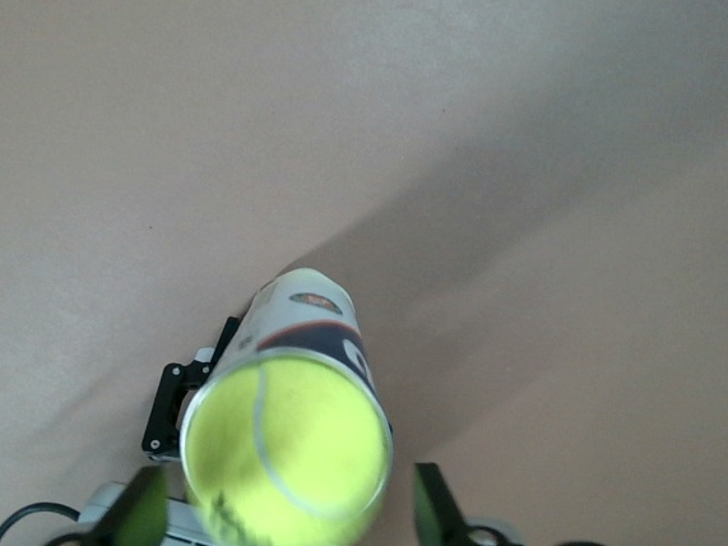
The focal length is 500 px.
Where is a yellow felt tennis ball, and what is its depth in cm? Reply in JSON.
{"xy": [287, 440], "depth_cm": 17.5}
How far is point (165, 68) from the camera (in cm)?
33.5
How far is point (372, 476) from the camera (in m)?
0.18
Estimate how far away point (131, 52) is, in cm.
33.3
